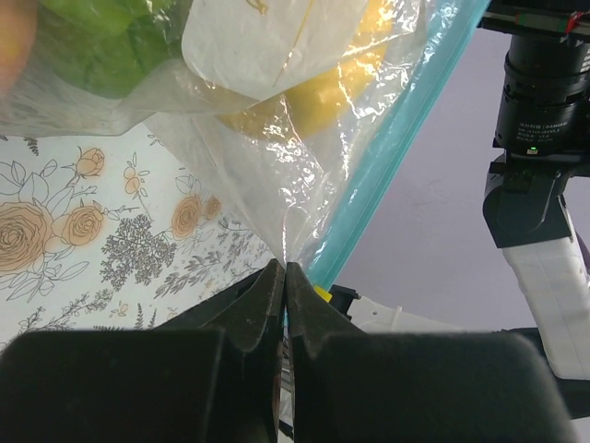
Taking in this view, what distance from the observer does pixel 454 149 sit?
0.719m

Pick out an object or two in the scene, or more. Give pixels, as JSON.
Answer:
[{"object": "light blue zipper", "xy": [396, 157]}]

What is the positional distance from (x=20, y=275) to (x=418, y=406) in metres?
0.228

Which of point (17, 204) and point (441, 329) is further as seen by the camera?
point (441, 329)

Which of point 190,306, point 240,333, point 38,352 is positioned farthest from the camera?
point 190,306

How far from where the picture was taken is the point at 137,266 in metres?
0.283

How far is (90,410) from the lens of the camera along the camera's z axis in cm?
2.9

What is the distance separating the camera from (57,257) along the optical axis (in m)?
0.213

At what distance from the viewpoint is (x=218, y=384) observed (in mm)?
33

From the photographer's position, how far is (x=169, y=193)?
288mm

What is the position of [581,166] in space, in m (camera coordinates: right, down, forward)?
(0.227, -0.045, 0.276)

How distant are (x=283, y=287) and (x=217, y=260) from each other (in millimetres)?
302

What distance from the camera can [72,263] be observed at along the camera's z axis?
223 millimetres

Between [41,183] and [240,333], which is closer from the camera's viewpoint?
[240,333]

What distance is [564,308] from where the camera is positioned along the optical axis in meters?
0.343

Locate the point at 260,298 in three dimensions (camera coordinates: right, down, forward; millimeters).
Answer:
(-7, 20, 99)

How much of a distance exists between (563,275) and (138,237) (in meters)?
0.367

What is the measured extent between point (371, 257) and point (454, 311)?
0.204m
